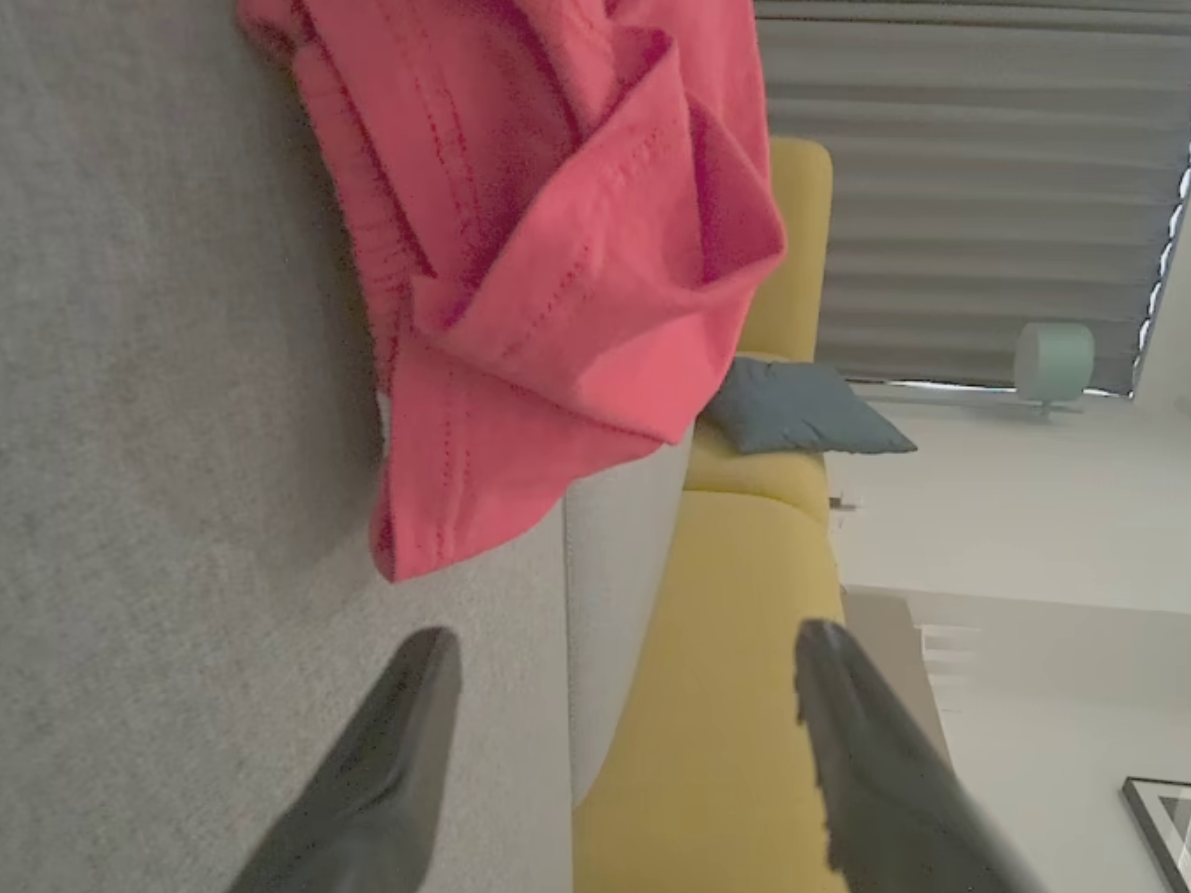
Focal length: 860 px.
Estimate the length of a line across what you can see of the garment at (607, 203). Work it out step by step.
Physical size ~ 9.3 cm
Edge pixels: (351, 239), (769, 182)
Apparent size = sqrt((769 - 351)**2 + (239 - 182)**2) = 422 px
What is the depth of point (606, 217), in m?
0.167
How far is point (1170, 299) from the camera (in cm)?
345.9
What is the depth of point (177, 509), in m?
0.154
